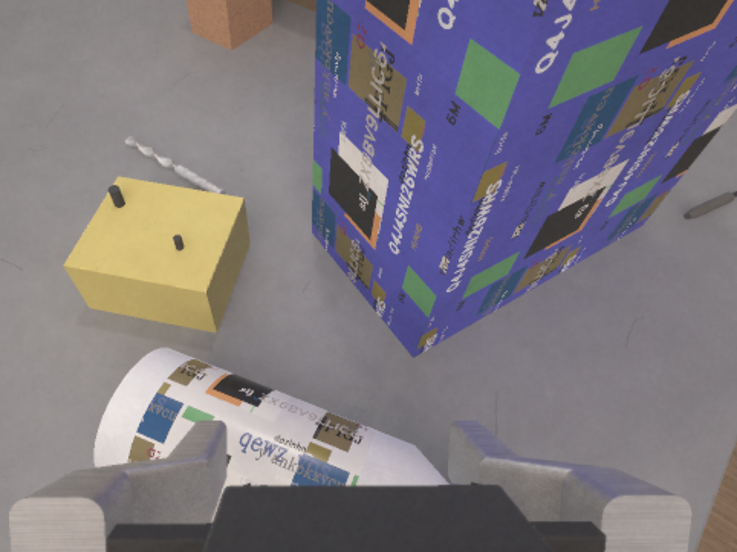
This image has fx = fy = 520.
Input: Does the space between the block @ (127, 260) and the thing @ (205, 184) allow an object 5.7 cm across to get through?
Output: nope
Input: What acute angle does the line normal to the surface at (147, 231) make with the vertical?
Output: approx. 0°
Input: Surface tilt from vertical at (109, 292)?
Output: approx. 0°
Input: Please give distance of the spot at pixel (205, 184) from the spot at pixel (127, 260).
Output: approx. 9.9 cm
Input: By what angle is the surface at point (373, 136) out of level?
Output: approx. 90°
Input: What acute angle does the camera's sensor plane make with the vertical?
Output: approx. 52°
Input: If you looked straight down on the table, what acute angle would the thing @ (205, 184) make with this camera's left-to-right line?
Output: approx. 33°
